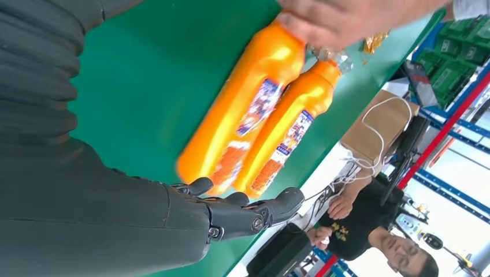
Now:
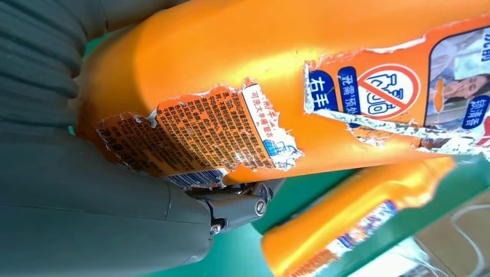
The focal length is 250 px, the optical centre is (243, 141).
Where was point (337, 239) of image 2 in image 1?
[276, 150]
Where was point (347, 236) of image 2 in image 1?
[283, 145]
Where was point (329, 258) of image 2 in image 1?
[275, 166]
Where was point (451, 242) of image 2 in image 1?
[364, 136]
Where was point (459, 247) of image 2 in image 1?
[369, 138]
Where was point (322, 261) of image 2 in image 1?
[271, 170]
